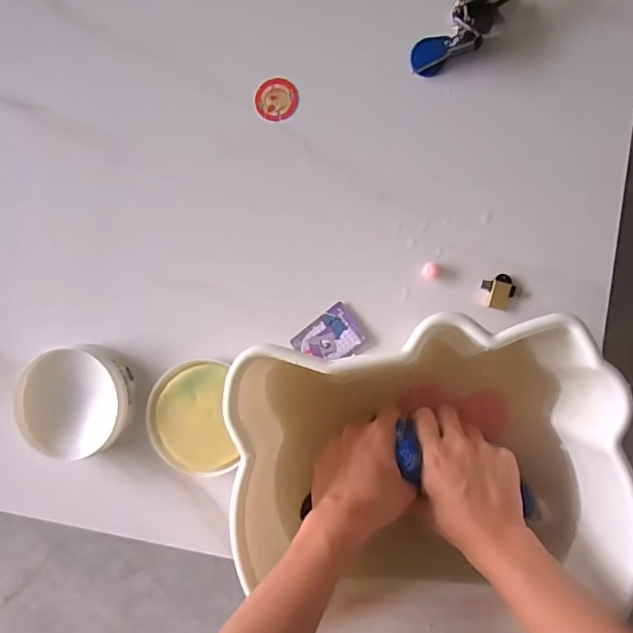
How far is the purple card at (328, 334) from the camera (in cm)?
44.1
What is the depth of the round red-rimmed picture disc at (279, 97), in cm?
45.0
